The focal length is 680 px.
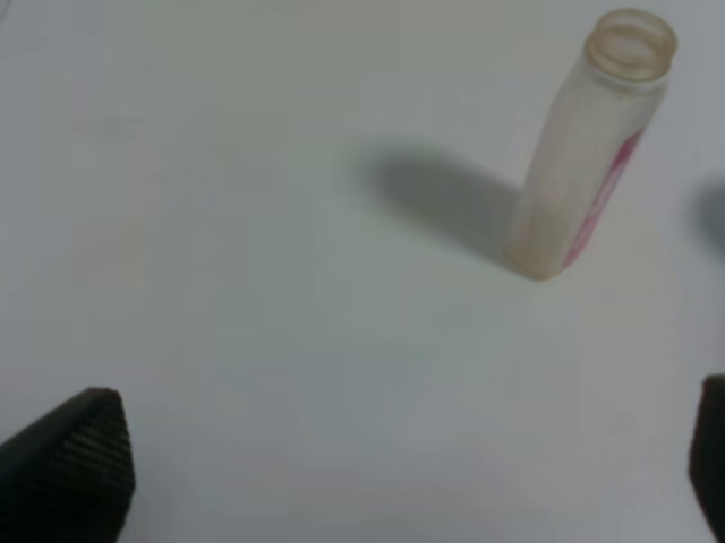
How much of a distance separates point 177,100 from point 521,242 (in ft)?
0.861

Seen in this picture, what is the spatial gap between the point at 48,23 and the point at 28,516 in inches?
21.02

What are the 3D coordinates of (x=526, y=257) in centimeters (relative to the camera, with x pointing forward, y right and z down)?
(40.4, 9.2, -1.1)

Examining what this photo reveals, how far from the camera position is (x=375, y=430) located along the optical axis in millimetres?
346

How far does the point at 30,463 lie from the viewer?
9.5 cm

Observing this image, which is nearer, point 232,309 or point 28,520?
point 28,520

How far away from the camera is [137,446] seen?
0.333 meters

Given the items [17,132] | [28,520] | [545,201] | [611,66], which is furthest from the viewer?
[17,132]

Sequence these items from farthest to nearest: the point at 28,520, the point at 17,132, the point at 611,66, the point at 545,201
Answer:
the point at 17,132 > the point at 545,201 > the point at 611,66 > the point at 28,520

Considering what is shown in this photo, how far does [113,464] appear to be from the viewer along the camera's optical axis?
0.387 ft

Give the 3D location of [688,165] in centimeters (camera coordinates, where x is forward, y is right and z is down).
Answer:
(47.6, 21.9, -7.6)

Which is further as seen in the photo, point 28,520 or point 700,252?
point 700,252

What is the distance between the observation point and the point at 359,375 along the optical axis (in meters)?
0.365

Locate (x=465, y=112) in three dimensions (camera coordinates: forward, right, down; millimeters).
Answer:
(496, 69, -118)

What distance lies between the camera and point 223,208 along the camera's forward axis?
43.0 cm

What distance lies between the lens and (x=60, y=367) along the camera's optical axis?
0.356 meters

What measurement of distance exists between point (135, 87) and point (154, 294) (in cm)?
18.5

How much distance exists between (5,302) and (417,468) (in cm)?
23.9

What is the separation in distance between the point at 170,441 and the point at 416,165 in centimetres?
23.7

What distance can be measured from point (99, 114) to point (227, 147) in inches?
3.67

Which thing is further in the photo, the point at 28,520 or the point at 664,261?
the point at 664,261

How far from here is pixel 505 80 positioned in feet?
1.704

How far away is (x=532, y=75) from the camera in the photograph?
525 millimetres
